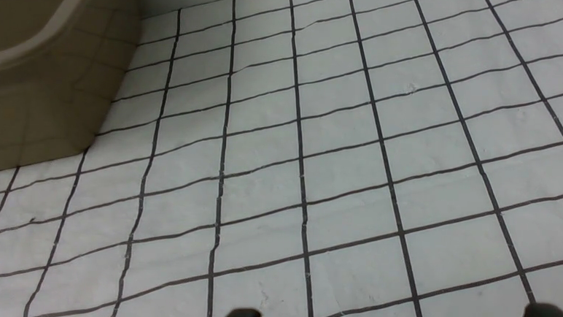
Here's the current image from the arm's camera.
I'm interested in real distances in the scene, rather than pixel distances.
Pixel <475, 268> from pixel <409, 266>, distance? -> 3.2cm
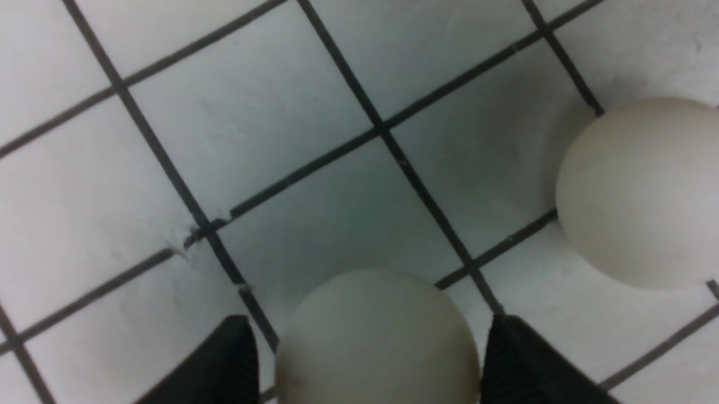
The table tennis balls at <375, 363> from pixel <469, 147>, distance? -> 6.2cm
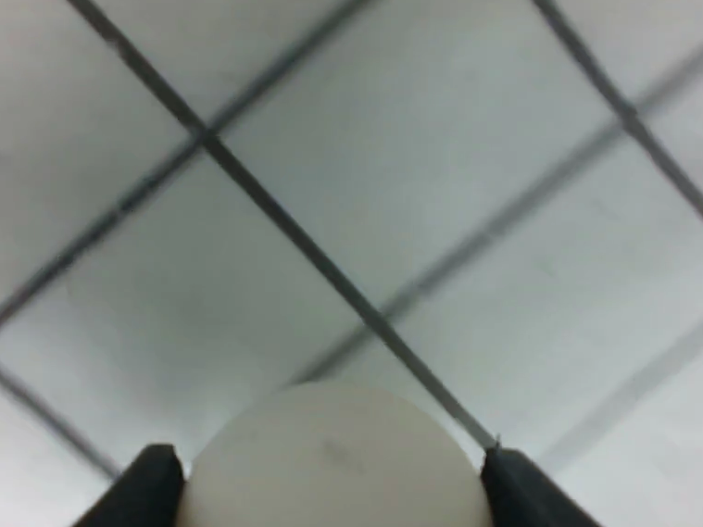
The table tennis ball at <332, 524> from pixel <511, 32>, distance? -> 7.0cm
